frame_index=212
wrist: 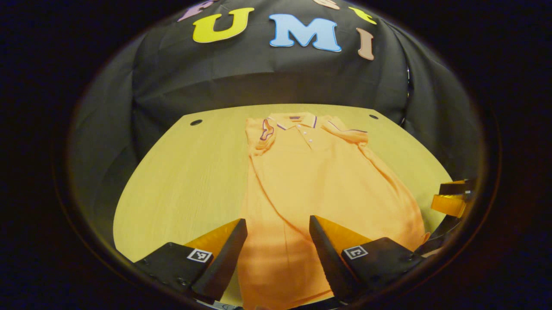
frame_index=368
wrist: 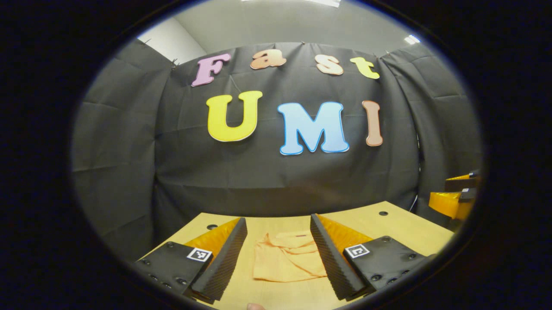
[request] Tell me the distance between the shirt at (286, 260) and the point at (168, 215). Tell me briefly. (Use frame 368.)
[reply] Roughly 38.8 inches.
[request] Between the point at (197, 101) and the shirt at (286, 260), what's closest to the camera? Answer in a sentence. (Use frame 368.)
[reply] The nearer one is the shirt at (286, 260).
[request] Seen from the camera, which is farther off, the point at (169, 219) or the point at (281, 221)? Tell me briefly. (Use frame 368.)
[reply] Looks like the point at (169, 219).
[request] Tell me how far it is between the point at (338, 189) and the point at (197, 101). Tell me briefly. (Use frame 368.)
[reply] roughly 44.5 inches
